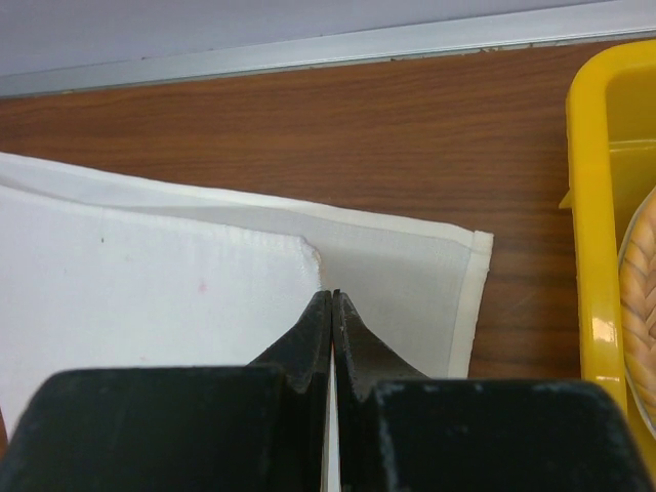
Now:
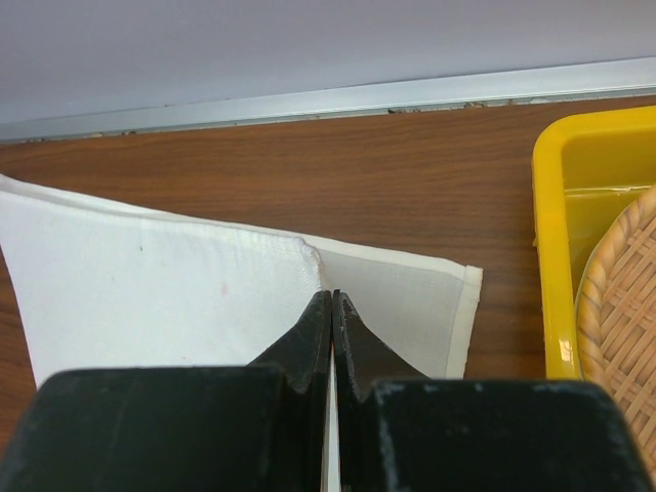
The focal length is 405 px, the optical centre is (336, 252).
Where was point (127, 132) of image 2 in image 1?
[100, 88]
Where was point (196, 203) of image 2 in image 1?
[176, 165]
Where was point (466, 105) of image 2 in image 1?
[480, 50]
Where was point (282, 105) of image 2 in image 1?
[271, 54]
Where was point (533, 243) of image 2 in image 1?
[560, 205]
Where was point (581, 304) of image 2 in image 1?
[623, 273]
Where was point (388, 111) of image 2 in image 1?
[391, 59]
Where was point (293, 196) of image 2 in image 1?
[284, 156]
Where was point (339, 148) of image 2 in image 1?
[336, 101]
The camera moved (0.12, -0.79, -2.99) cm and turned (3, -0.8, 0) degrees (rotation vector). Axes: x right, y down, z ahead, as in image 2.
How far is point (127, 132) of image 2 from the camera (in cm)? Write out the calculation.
In image 1: (100, 88)
Lens distortion: small
Corrected for the turn = (100, 88) rotated by (-3, 0.8, 0) degrees = (112, 113)
Parallax in y = 113 - 132 = -19 px
Pixels from centre = 113 - 252 = -139 px
Depth = (focal length * move down - pixels from centre * move ahead) / parallax = (405 * (-0.79) - (-139) * (-2.99)) / (-19) = (-319.95 - 415.61) / (-19) = -735.56 / (-19) = 38.7 cm
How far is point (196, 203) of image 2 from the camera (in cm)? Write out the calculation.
In image 1: (176, 165)
Lens distortion: small
Corrected for the turn = (176, 165) rotated by (-3, 0.8, 0) degrees = (184, 187)
Parallax in y = 187 - 203 = -16 px
Pixels from centre = 187 - 252 = -65 px
Depth = (focal length * move down - pixels from centre * move ahead) / parallax = (405 * (-0.79) - (-65) * (-2.99)) / (-16) = (-319.95 - 194.35) / (-16) = -514.3 / (-16) = 32.1 cm
